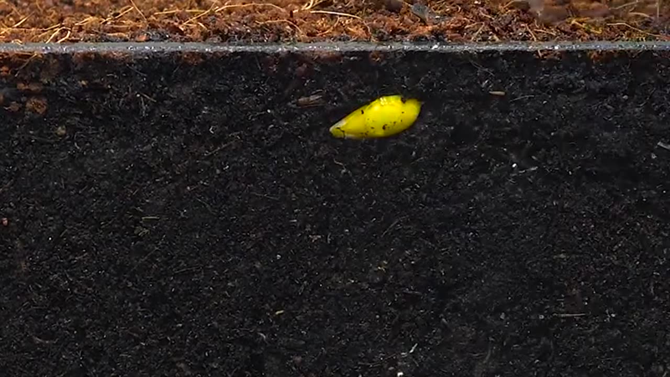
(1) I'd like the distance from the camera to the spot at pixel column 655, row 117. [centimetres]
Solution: 16.9 cm
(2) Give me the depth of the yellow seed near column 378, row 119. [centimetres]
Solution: 16.6 cm
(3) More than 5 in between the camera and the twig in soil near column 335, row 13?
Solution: yes
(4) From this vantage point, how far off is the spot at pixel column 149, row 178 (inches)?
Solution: 6.6 in
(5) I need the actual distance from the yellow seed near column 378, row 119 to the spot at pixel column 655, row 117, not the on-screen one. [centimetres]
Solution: 3.6 cm
